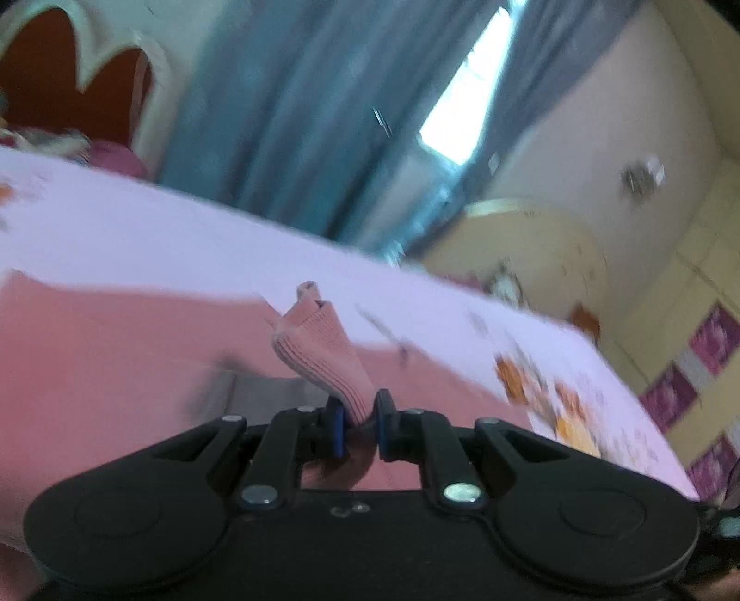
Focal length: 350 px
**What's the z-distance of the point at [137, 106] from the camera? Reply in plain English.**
The camera is separated from the point at [137, 106] by 93.0 cm.

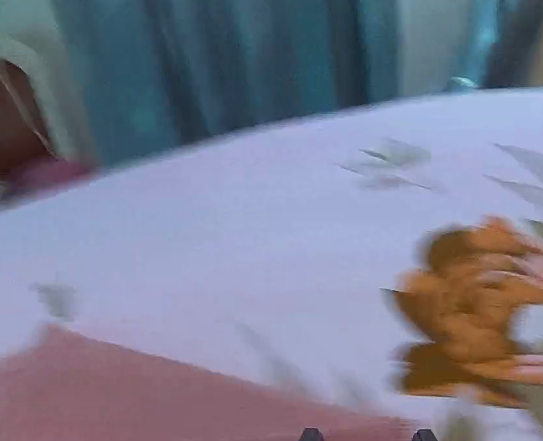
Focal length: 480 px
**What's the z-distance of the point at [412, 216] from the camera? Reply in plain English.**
The camera is separated from the point at [412, 216] by 26.6 cm.

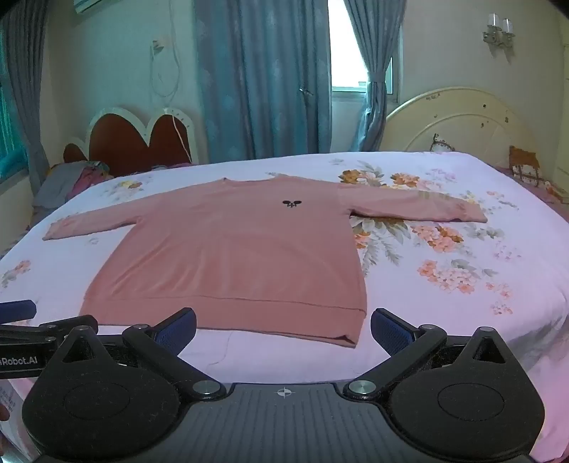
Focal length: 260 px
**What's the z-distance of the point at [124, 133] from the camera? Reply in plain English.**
The camera is separated from the point at [124, 133] by 171.5 cm.

